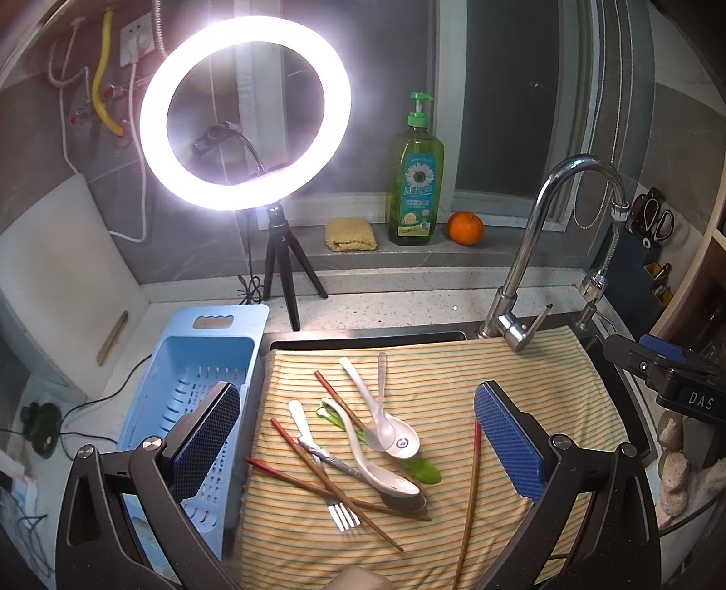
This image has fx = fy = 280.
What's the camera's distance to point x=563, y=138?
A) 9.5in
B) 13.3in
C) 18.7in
C
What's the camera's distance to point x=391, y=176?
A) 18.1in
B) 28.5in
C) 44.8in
A
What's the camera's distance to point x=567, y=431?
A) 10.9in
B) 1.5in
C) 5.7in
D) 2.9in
A
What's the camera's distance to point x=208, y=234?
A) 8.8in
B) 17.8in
B
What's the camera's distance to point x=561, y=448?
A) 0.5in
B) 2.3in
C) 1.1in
B
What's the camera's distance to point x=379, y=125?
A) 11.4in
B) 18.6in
B
